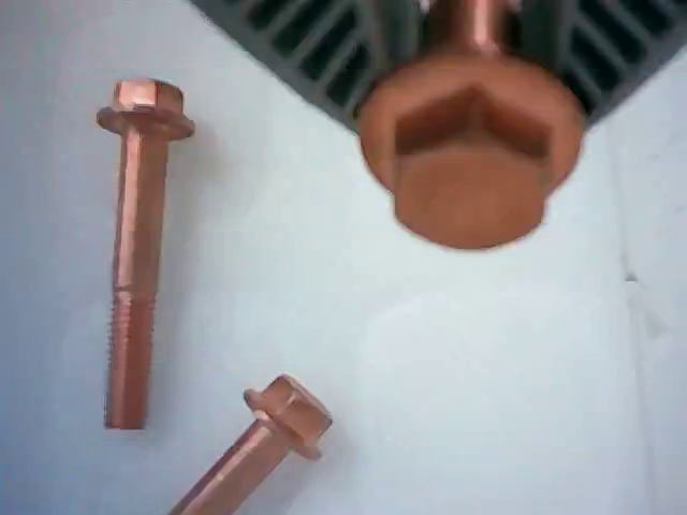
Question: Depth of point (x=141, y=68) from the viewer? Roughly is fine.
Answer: 9 inches

